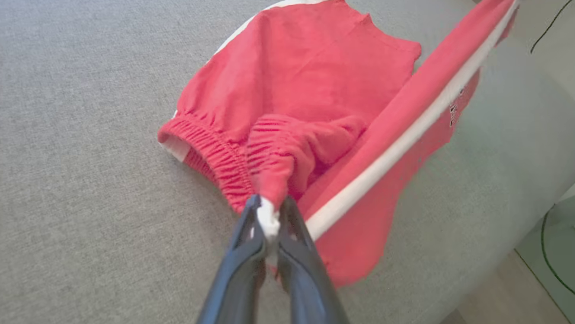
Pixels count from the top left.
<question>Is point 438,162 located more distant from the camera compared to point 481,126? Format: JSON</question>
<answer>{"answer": false}</answer>
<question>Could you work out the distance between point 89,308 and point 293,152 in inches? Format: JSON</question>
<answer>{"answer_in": 5.4}</answer>
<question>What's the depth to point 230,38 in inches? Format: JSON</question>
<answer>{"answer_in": 10.0}</answer>
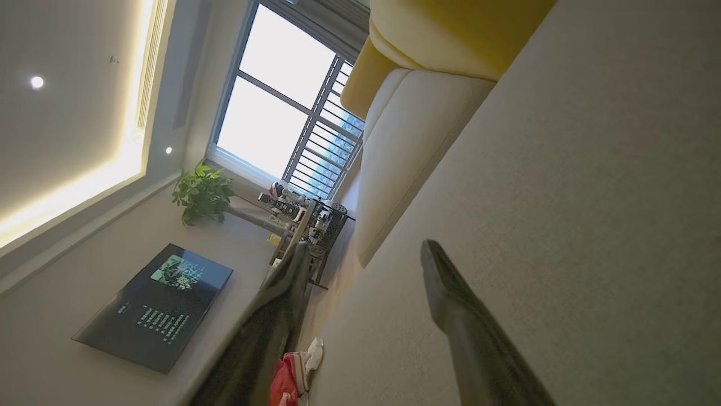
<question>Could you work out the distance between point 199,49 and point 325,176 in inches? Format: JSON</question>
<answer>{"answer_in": 78.9}</answer>
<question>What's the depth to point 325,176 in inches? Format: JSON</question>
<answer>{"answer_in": 150.9}</answer>
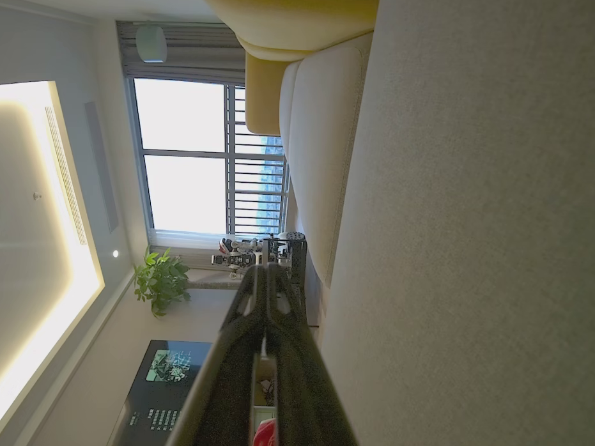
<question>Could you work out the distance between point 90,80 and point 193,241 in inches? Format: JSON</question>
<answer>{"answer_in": 81.9}</answer>
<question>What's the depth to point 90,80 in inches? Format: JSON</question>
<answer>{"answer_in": 112.6}</answer>
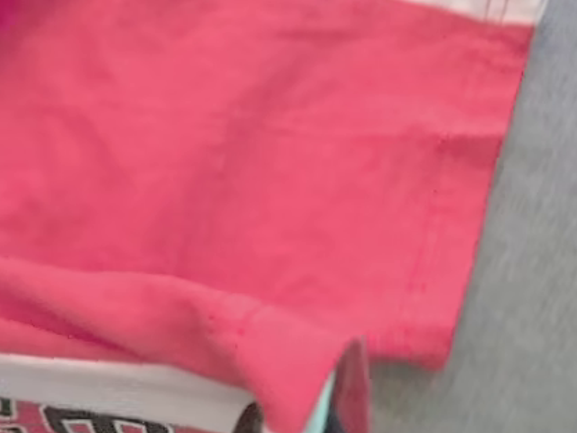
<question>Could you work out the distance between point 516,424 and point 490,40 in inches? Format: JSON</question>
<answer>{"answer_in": 5.3}</answer>
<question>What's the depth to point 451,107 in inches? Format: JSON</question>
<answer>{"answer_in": 9.7}</answer>
